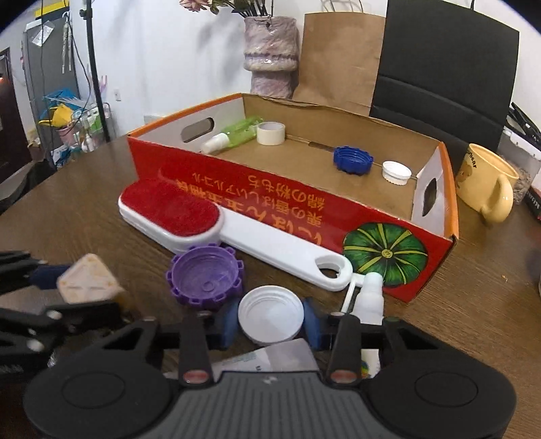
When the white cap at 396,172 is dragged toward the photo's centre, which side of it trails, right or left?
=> right
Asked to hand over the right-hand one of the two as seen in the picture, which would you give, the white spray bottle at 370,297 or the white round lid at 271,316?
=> the white spray bottle
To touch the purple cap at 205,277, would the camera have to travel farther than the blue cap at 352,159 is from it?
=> no
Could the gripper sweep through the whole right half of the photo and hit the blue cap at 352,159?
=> yes
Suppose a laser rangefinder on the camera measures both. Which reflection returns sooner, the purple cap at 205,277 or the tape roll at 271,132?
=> the purple cap
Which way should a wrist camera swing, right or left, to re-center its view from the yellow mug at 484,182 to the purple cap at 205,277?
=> left
